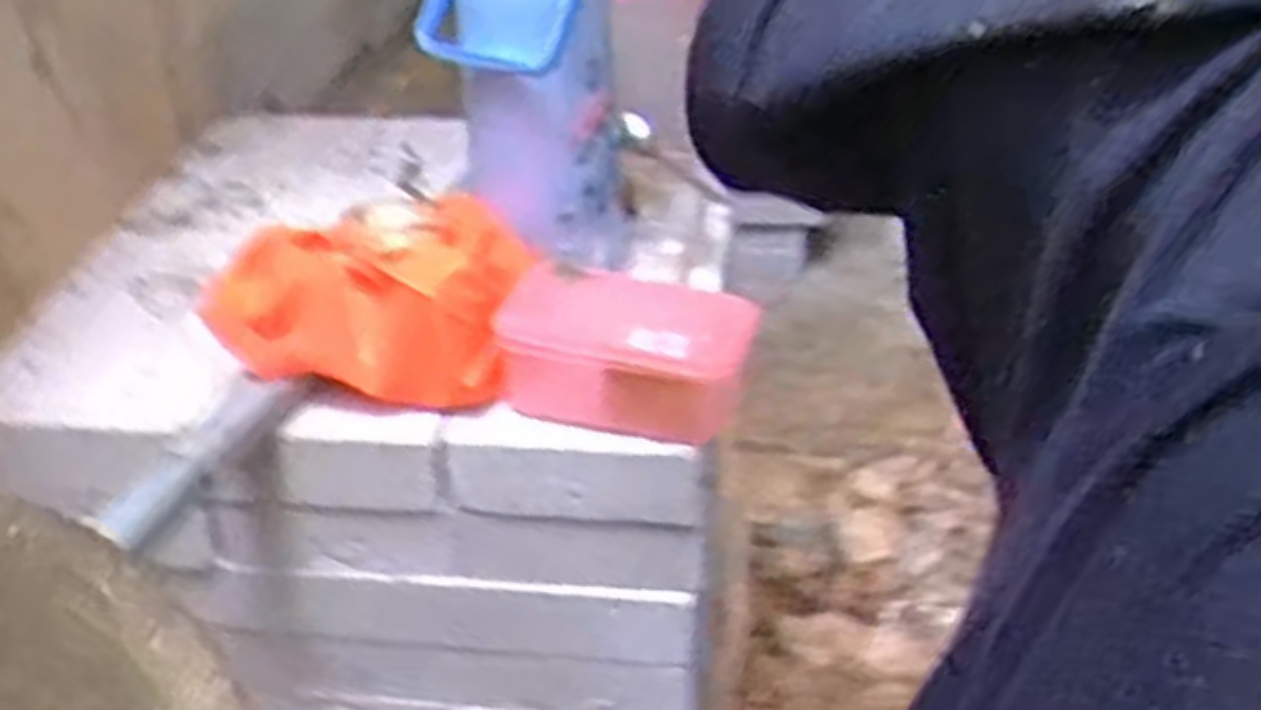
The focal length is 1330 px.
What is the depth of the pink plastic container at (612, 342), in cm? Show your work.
Edge pixels: (494, 330), (742, 375)
True size: about 19.5 cm
Apparent size = sqrt((742 - 494)^2 + (375 - 330)^2) = 252 px
Depth = focal length * true size / apparent size = 1330 * 19.5 / 252 = 102.9 cm
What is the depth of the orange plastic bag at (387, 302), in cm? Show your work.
Edge pixels: (201, 298), (508, 296)
True size: about 24.6 cm
Apparent size = sqrt((508 - 201)^2 + (298 - 296)^2) = 307 px
Depth = focal length * true size / apparent size = 1330 * 24.6 / 307 = 106.6 cm
